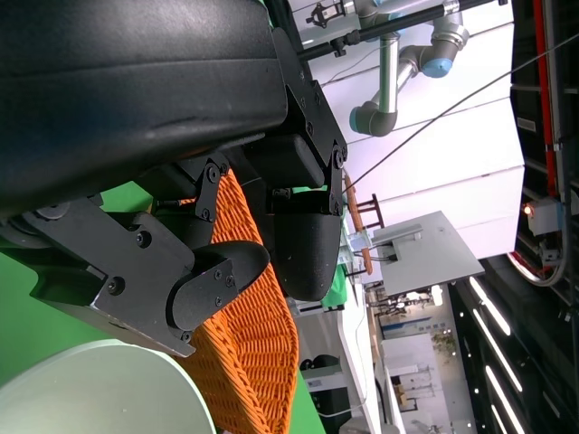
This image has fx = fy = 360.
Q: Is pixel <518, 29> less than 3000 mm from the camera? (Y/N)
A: N.
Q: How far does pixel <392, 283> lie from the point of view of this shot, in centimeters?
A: About 136.3 cm from the camera.
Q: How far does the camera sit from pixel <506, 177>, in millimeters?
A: 2032 mm.
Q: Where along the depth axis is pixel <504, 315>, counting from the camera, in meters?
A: Maybe 5.232 m.
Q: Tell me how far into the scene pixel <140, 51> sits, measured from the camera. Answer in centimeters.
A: I'd estimate 5.8 cm.
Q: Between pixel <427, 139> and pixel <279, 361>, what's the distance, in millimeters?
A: Close to 1862 mm.
